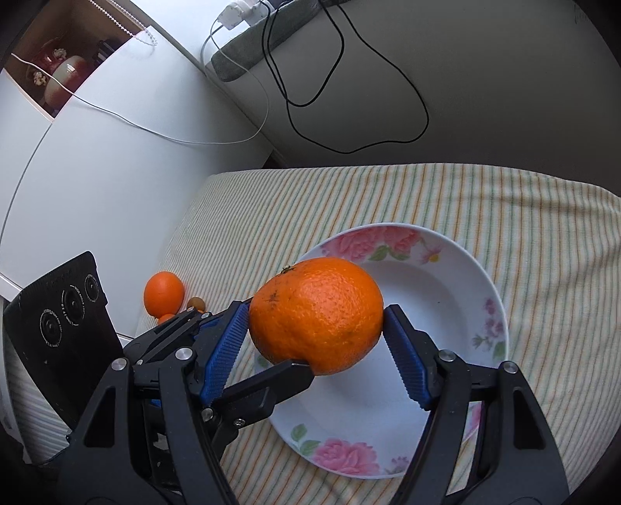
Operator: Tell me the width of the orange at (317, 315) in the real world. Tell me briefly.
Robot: 2.5 inches wide.
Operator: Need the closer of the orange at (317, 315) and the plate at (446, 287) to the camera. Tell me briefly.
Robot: The orange, it seems.
